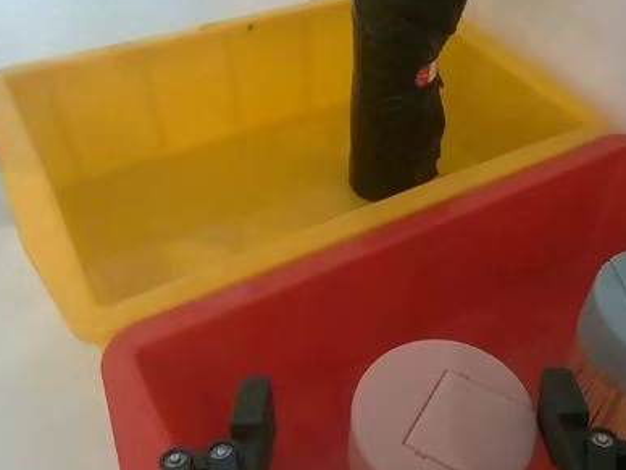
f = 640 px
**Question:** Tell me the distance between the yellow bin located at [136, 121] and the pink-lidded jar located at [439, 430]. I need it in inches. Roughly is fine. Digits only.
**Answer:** 10

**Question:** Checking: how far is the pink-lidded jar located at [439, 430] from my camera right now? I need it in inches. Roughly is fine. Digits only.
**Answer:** 6

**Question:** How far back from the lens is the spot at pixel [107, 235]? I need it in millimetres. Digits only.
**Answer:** 337

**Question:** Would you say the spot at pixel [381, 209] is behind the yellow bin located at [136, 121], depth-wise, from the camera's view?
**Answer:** Nope

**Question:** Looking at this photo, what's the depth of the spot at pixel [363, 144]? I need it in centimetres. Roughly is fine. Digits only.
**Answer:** 33

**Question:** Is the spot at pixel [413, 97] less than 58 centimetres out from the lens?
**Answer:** Yep

